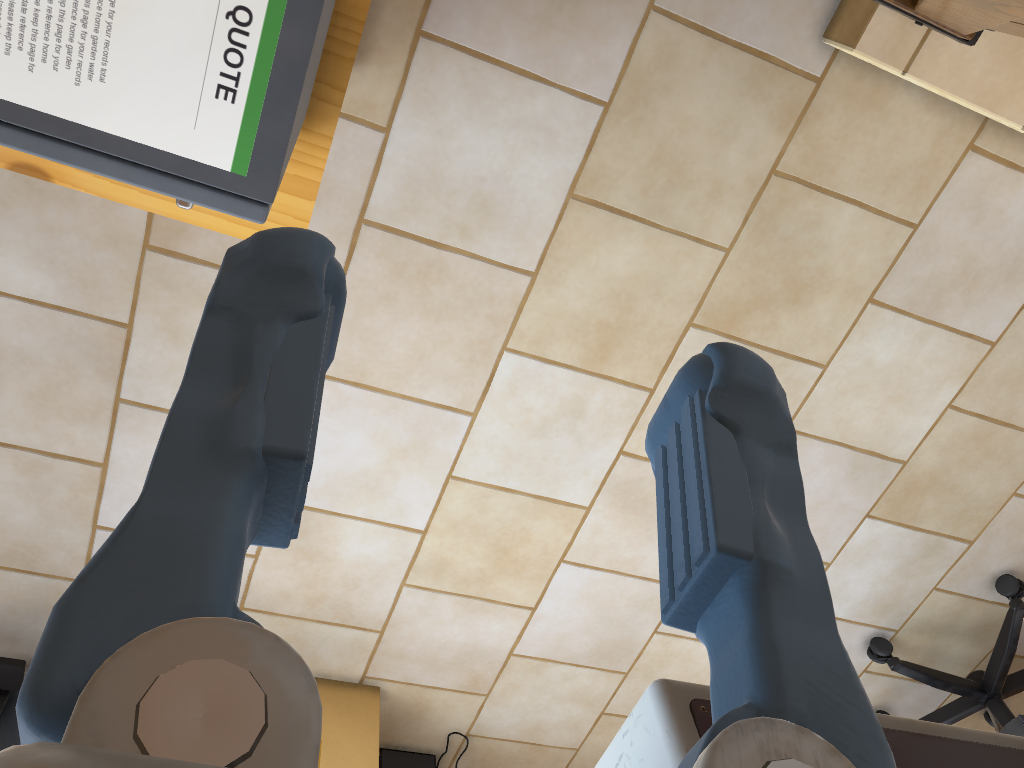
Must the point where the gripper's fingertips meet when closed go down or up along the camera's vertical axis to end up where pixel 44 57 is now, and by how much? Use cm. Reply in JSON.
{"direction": "up", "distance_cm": 20.1}

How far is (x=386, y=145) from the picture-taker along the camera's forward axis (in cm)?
160.7

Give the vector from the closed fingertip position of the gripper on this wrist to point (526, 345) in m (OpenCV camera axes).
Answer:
(0.034, -0.084, 1.755)

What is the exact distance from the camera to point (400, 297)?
5.831 feet

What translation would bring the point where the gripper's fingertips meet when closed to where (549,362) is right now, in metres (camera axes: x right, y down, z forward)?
(0.088, -0.046, 1.789)

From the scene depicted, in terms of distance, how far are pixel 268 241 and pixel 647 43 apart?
1.617m

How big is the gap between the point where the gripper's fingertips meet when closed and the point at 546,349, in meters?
1.770

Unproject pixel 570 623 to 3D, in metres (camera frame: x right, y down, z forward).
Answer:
(0.170, 0.696, 2.380)

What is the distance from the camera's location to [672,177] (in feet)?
5.612

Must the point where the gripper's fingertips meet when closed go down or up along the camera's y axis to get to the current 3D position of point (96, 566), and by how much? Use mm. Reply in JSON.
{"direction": "down", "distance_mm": 20}

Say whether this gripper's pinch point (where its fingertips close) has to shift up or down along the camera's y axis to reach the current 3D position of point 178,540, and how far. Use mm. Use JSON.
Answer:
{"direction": "down", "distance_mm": 19}

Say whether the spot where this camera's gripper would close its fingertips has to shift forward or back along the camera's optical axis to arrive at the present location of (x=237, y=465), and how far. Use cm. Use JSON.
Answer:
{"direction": "back", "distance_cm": 4.1}

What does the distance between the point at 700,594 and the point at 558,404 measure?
187.8 centimetres

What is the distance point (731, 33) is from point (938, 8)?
1.608 feet

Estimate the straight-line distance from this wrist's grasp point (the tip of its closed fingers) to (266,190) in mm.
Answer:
503

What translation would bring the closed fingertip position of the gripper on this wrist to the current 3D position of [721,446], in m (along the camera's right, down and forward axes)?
(0.028, 0.013, -0.016)

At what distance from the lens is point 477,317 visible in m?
1.825

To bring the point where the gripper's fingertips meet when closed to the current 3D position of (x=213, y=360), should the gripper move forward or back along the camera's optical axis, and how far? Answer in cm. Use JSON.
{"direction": "back", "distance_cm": 2.9}

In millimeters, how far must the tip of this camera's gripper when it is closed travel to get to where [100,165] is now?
537

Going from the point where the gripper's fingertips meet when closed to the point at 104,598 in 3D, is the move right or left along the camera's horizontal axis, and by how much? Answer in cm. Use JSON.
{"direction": "left", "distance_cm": 3.3}
